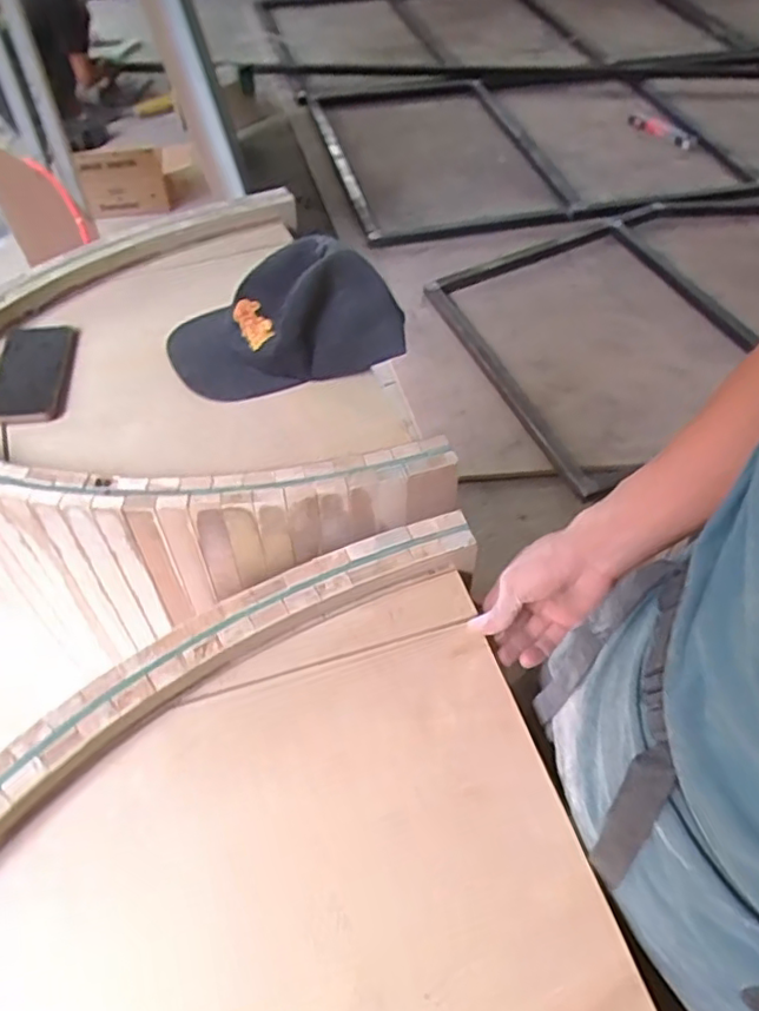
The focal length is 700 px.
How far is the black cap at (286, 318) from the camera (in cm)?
82.9
